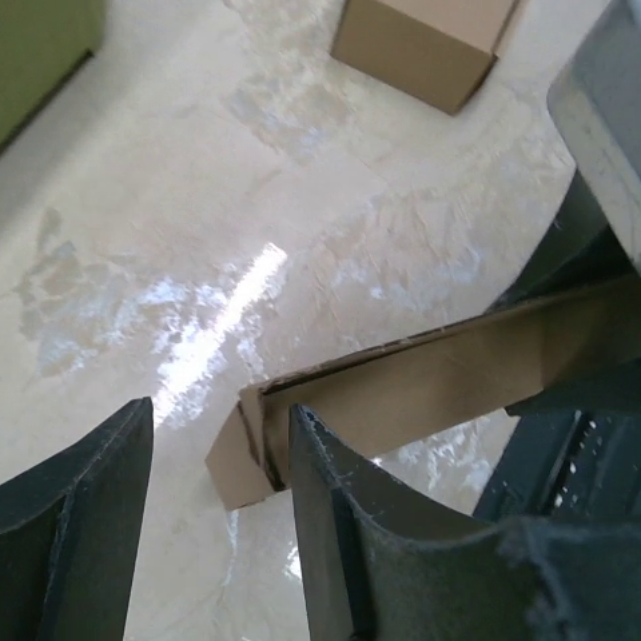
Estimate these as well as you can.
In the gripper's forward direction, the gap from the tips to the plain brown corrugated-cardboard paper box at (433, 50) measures 307 mm.
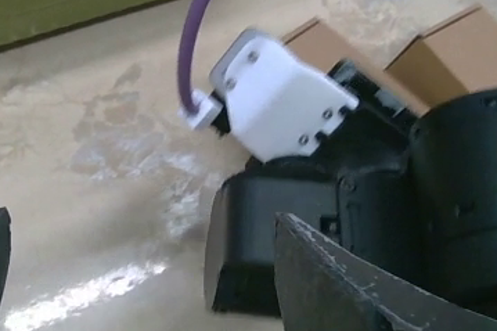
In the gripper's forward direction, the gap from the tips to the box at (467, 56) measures 295 mm.
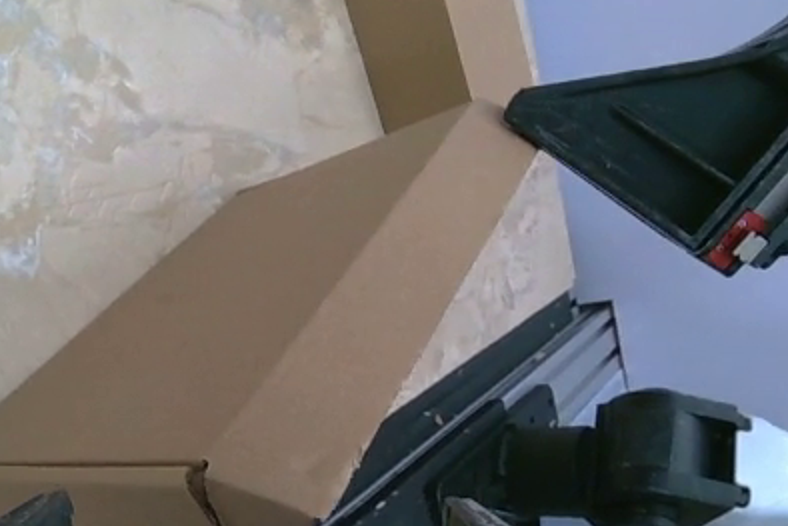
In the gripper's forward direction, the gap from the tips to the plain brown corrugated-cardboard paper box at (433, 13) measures 361 mm.
